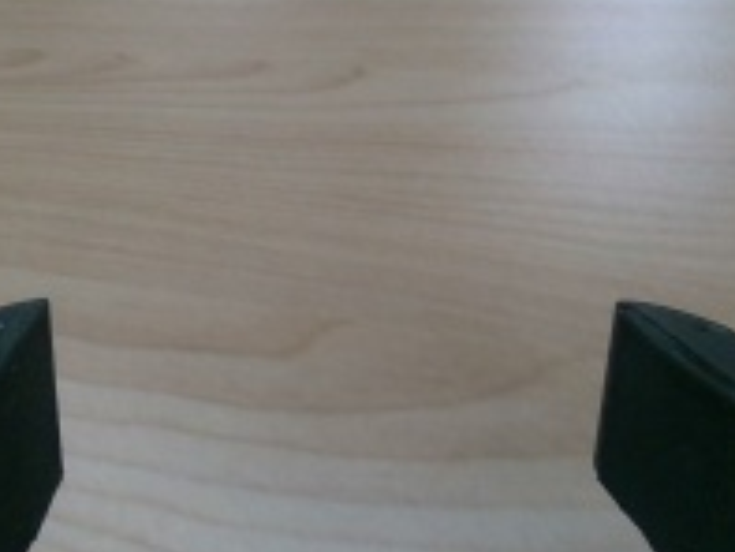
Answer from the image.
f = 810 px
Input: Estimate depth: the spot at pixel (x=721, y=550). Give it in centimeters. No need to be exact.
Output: 8 centimeters
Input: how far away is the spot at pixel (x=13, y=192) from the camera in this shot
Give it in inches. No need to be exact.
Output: 9 inches
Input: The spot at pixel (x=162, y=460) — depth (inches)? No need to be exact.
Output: 7 inches
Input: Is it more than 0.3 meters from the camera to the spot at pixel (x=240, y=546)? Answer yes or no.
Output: no
